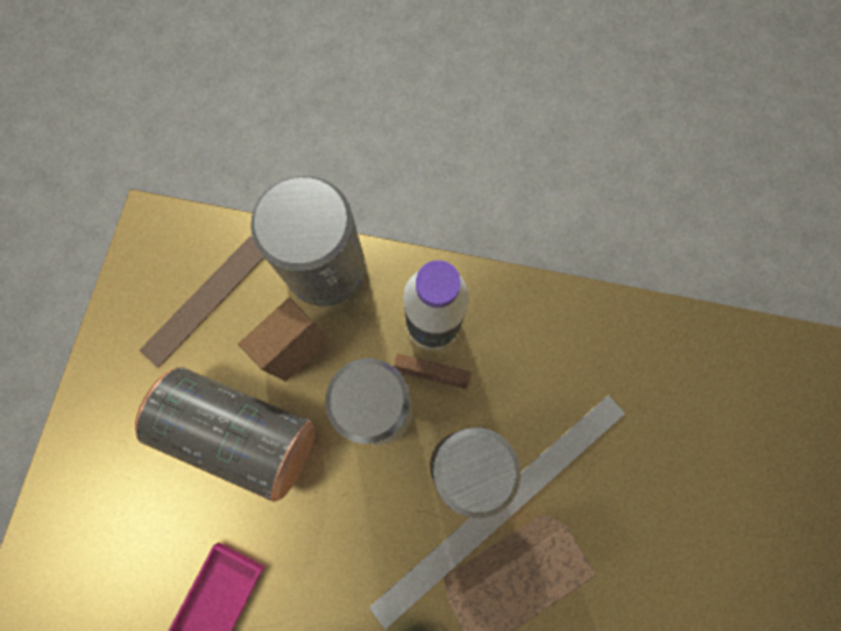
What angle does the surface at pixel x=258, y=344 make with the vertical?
about 90°

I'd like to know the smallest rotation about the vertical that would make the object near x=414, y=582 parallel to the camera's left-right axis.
about 39°

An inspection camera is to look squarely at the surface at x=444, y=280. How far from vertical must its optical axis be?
about 0°

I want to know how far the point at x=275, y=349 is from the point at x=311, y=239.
about 86 mm

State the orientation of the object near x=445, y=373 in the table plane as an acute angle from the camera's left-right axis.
about 14°

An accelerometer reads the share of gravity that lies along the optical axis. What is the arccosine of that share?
about 14°

